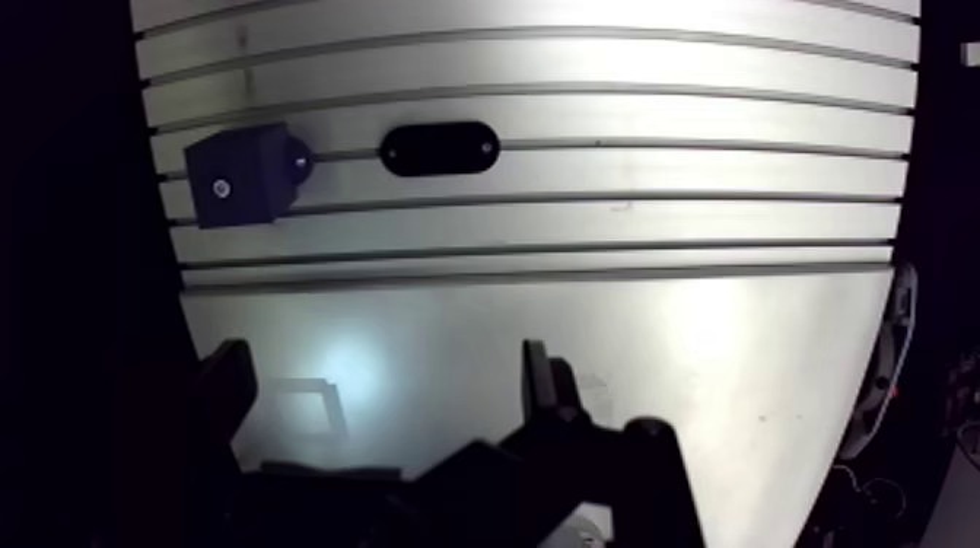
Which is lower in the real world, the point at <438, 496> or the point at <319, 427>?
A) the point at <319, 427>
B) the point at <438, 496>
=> A
